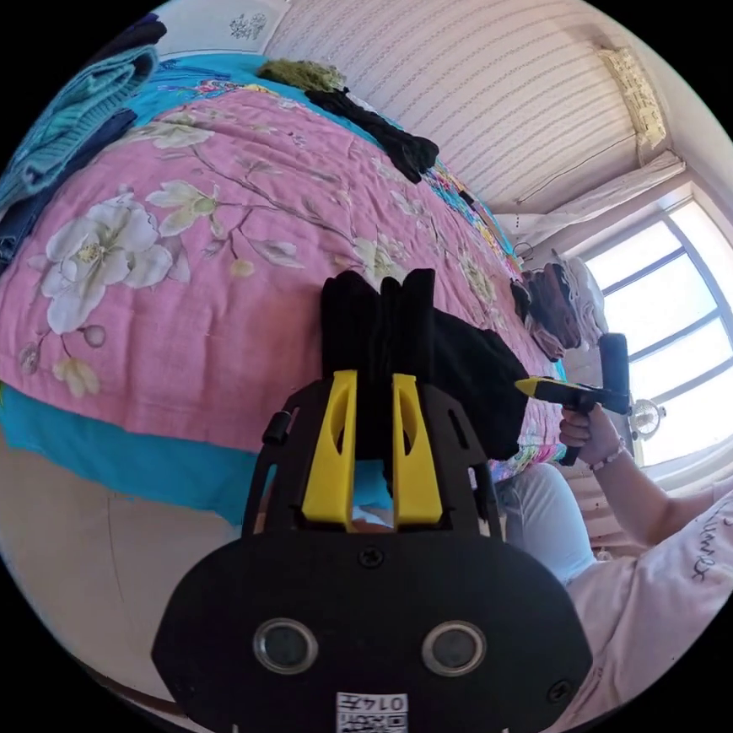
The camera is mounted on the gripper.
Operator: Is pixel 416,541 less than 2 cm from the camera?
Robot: no
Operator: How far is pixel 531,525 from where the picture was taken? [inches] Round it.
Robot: Its depth is about 15 in.
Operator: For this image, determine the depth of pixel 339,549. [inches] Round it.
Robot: About 2 in.
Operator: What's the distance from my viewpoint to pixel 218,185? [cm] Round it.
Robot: That's 17 cm.
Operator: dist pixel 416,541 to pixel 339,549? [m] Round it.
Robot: About 0.02 m, straight-line.
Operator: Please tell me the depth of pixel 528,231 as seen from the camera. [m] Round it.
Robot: 1.59 m or so.
